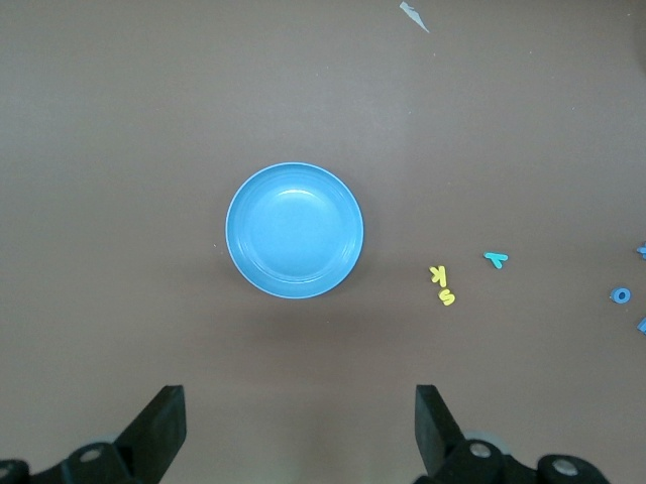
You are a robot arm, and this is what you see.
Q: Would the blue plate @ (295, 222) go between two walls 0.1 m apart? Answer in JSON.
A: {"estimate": false}
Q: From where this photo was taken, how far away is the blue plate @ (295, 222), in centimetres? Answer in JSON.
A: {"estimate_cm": 58.1}
